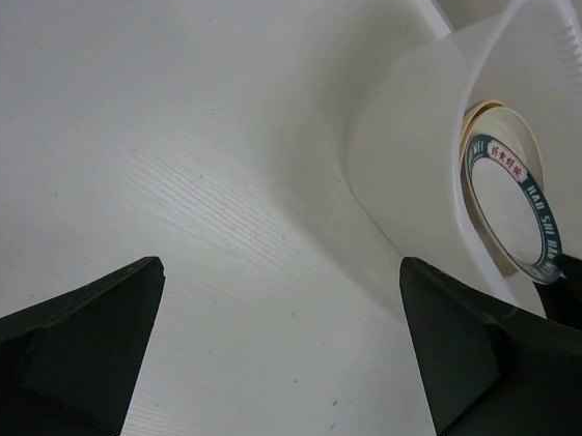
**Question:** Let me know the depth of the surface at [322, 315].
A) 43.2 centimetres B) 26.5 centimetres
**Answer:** A)

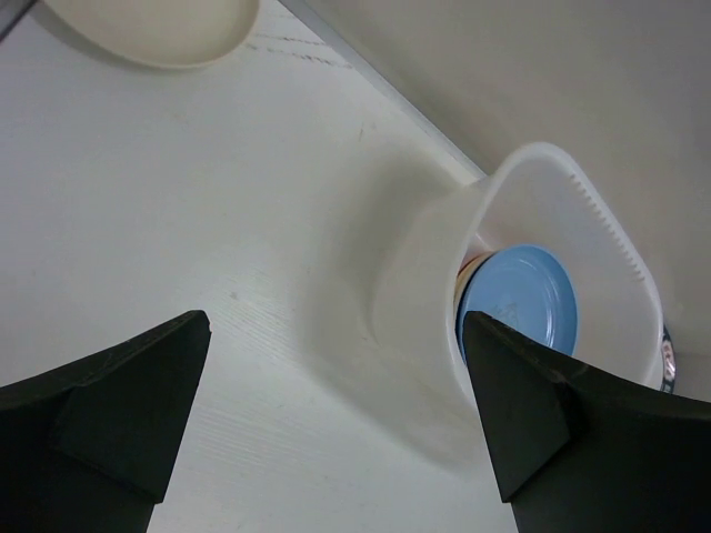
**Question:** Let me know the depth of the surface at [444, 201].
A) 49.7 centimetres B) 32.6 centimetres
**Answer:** A)

